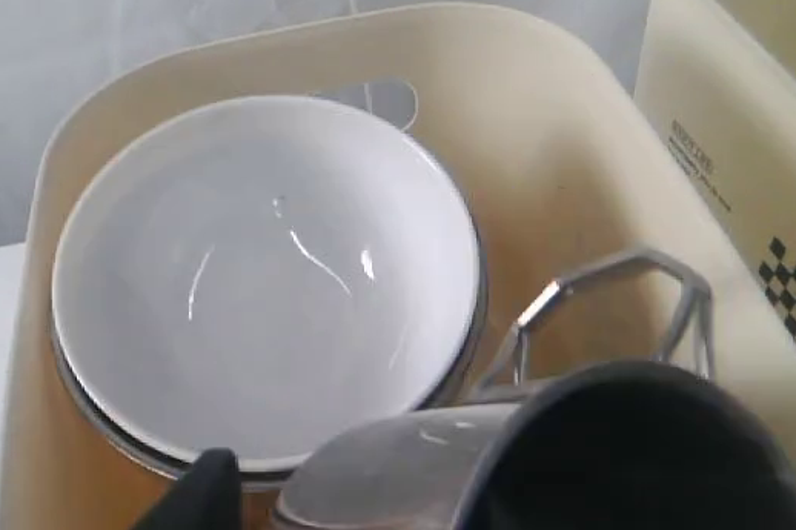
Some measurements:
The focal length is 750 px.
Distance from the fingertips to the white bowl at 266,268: 10.4 centimeters.
